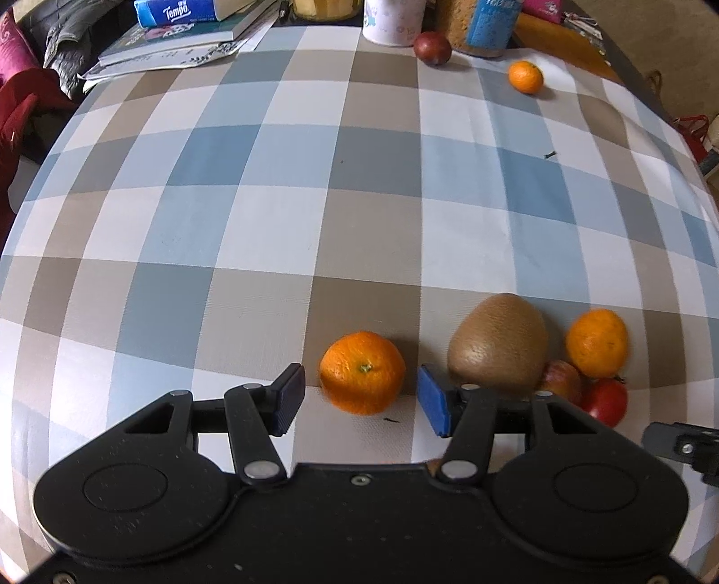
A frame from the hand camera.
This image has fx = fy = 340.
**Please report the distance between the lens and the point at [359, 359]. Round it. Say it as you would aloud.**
fifteen centimetres

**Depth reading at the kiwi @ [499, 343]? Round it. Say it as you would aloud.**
fifteen centimetres

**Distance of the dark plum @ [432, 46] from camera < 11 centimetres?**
no

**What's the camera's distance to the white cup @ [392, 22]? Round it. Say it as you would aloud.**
twenty-six centimetres

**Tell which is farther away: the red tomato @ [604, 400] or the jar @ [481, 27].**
the jar

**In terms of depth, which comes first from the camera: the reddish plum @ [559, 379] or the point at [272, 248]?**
the reddish plum @ [559, 379]

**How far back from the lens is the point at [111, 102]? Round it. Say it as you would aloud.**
twenty-six centimetres

